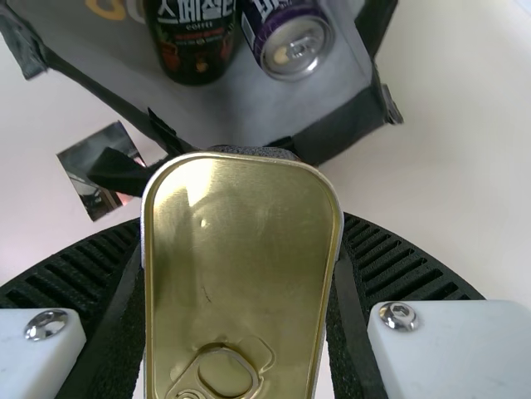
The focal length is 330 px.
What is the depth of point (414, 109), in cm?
28.7
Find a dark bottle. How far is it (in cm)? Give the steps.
Location: (192, 36)
Opposite edges: (154, 42), (234, 42)
Size in the image = 234 - 154 = 80 px
Real size ≈ 6.0 cm
Depth = focal length · real size / size in the image = 330 · 6.0 / 80 = 24.8 cm
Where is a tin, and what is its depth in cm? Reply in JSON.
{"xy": [241, 283], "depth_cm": 9.7}
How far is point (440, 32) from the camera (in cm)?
30.5
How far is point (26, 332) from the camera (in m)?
0.06
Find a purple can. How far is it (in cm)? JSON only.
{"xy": [290, 42], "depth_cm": 22.2}
